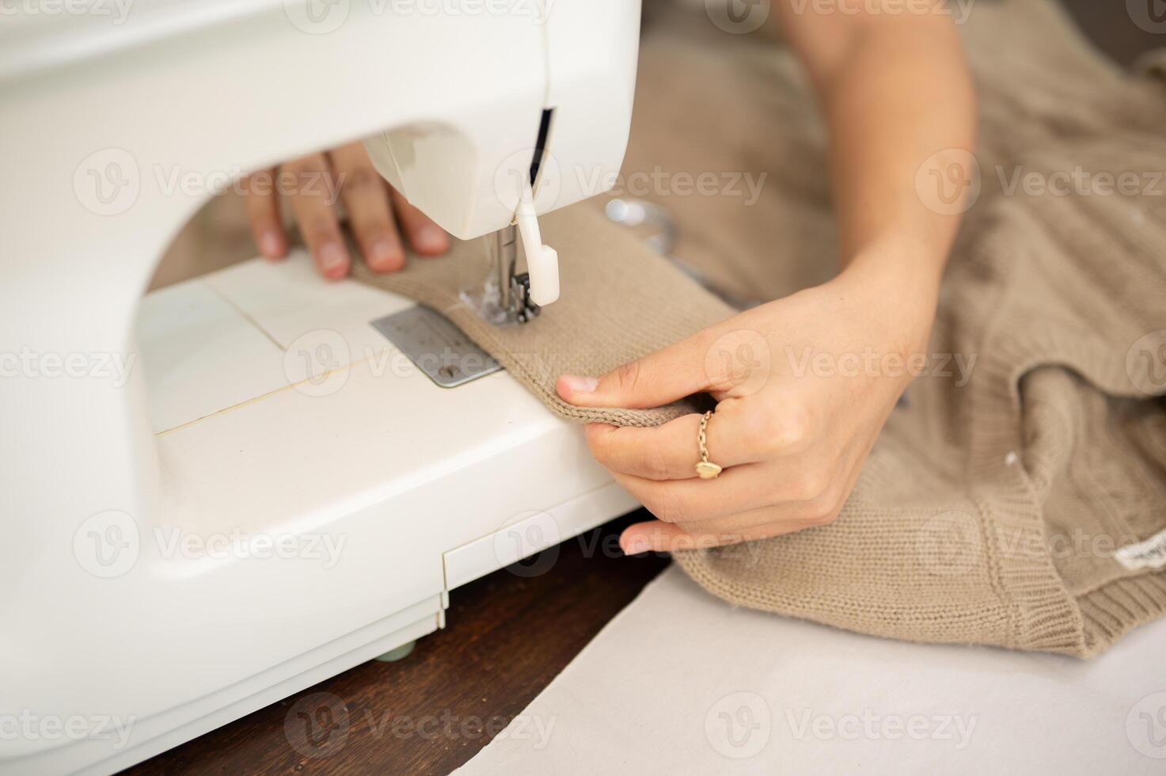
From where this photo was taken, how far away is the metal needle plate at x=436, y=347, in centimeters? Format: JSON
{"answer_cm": 53.0}
